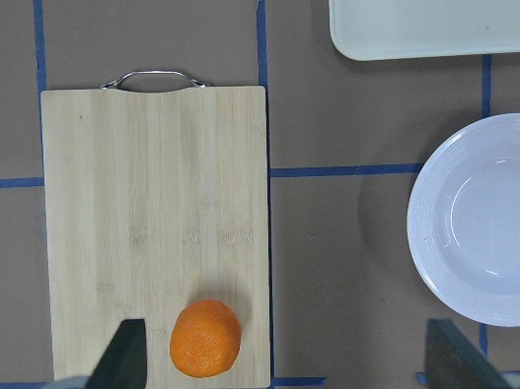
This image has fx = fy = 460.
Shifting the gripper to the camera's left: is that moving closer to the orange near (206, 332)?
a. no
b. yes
b
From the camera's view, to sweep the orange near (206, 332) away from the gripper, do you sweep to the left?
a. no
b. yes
b
